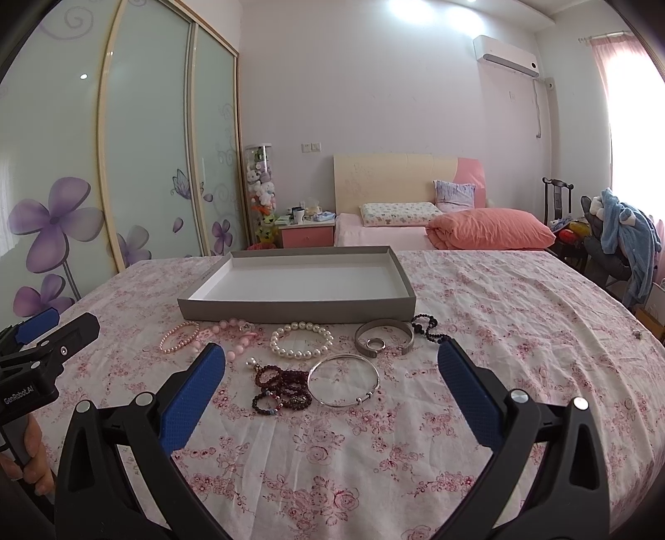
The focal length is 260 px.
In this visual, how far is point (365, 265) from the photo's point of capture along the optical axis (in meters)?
0.476

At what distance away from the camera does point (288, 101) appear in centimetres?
197.5

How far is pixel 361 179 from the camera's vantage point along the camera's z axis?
217.4cm

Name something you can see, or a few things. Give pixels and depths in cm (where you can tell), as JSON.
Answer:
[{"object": "pink nightstand", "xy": [307, 232], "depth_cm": 208.1}, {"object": "cloth-covered table", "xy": [519, 312], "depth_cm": 29.6}, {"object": "orange duvet", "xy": [491, 234], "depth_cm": 110.1}, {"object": "empty grey box", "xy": [290, 310], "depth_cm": 30.7}, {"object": "pink pearl bracelet", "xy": [180, 337]}, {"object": "white pearl bracelet", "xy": [301, 340]}]

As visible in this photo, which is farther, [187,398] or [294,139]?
[294,139]

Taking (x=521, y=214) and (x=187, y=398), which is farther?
(x=521, y=214)

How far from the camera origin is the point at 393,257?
0.442 metres

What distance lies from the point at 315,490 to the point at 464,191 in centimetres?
242.4

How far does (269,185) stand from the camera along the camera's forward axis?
6.959 ft

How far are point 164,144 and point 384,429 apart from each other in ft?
5.271

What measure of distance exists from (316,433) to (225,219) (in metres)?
2.045

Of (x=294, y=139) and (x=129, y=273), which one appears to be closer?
(x=129, y=273)

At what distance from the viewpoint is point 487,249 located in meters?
1.115

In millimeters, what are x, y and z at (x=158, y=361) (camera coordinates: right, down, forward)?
(-208, 110, 243)

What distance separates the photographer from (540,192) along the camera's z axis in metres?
2.128

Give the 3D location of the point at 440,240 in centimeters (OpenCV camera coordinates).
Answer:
(65.3, -17.7, 144.0)

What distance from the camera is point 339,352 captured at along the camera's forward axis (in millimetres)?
265

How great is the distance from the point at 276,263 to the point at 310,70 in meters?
2.285
